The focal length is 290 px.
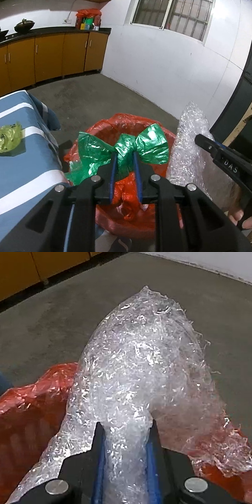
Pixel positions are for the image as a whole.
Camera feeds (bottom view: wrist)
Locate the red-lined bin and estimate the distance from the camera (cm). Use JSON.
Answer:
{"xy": [4, 448], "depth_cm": 29.4}

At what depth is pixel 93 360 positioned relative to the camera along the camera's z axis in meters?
0.144

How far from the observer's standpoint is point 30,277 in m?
1.711

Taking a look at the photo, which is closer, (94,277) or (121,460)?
(121,460)

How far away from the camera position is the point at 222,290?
1.364m

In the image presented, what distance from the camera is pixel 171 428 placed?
0.408ft

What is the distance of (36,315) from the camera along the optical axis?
1.578 metres

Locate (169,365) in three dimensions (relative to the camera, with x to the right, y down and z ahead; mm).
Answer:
(19, -5, 125)

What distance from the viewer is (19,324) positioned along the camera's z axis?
1.549 metres

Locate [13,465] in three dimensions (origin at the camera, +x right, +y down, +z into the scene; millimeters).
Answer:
(-128, 101, 304)

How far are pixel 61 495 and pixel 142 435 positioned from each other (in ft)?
0.139

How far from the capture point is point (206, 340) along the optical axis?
43.73 inches

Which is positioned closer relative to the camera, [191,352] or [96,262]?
[191,352]

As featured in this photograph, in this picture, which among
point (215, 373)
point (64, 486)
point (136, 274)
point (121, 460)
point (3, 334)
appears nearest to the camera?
point (64, 486)

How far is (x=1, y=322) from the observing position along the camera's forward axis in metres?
1.618

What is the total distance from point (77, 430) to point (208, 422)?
2.36 inches

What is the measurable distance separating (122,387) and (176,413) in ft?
0.083
